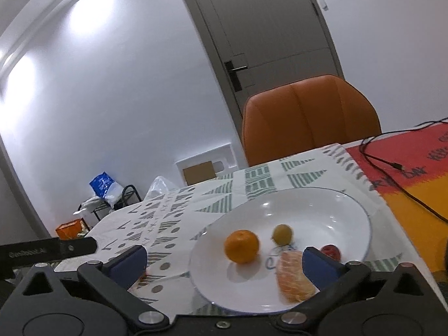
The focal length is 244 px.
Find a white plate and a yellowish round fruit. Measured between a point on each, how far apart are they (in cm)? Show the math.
White plate: at (340, 209), depth ≈ 26.5 cm
Yellowish round fruit: at (282, 233), depth ≈ 28.3 cm
Gap in the image plane ≈ 7.4 cm
Depth gap = 28.3 − 26.5 = 1.8 cm
Total distance = √(gap in the image plane² + depth gap²) = √(7.4² + 1.8²) = 7.6 cm
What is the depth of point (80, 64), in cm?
161.1
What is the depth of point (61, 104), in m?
1.78
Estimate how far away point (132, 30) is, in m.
1.48
